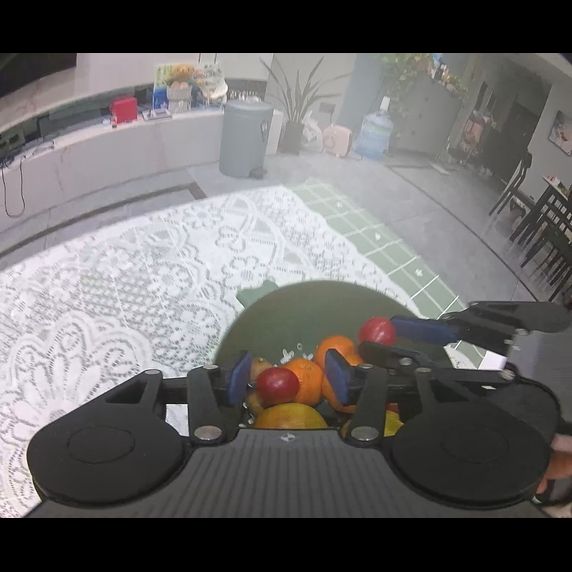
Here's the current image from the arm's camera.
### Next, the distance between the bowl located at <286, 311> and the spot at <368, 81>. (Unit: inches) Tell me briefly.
Straight line: 98.6 in.

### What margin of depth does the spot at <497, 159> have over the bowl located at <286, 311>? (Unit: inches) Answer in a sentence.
Depth difference is 131.0 in.

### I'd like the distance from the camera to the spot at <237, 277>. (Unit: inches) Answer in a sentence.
It's 12.7 in away.

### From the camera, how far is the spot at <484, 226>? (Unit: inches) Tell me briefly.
Close to 69.8 in.

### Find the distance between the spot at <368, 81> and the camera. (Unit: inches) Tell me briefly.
68.3 in or so.

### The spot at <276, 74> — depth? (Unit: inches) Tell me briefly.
Looks like 52.5 in.

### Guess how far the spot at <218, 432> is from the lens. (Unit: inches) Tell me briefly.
Depth: 2.4 in.

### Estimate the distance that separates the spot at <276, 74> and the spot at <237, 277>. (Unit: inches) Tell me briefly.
Somewhere around 68.1 in.

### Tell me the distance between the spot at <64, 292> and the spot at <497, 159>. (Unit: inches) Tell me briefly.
Looks like 242.3 in.

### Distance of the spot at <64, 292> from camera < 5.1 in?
No.

